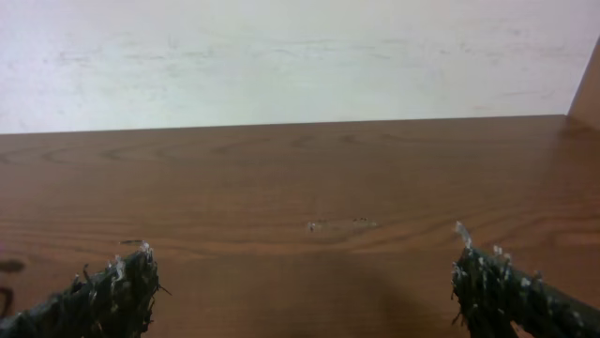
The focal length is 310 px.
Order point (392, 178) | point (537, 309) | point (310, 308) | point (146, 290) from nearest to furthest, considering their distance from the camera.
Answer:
point (537, 309) < point (146, 290) < point (310, 308) < point (392, 178)

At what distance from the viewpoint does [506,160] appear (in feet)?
1.560

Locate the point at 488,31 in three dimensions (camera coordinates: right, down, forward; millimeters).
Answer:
(345, -244, 541)

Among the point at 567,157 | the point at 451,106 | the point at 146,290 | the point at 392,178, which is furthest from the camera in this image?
the point at 451,106

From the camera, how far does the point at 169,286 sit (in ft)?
0.955

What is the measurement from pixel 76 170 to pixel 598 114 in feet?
3.015

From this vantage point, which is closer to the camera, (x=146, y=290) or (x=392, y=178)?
(x=146, y=290)

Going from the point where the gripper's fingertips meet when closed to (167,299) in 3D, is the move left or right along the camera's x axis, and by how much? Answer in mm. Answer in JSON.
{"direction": "left", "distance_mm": 120}

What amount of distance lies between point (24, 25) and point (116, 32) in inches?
6.07

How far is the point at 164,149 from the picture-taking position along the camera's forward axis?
539 mm

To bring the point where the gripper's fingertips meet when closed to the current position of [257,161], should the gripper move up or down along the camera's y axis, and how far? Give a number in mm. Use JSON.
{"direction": "up", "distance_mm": 45}

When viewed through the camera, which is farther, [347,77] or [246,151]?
[347,77]

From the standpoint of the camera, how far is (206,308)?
270 millimetres

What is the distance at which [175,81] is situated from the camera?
0.574 m

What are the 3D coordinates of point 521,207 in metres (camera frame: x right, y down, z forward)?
(0.281, 0.051, 0.377)

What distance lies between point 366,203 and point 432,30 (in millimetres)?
359

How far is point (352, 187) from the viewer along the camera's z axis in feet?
1.391

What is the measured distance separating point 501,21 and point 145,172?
658 millimetres

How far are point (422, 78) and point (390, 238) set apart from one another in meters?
0.373

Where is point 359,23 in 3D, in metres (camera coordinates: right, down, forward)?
(0.109, -0.253, 0.531)

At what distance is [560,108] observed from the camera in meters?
0.616

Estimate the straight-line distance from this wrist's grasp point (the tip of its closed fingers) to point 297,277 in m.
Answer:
0.214

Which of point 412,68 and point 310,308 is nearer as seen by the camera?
point 310,308

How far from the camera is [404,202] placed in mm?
392

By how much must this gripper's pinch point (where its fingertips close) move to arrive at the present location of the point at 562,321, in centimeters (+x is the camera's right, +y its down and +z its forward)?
(5.1, -0.5, -3.6)

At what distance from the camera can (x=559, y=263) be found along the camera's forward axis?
30.3 cm

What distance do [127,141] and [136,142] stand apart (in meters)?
0.021
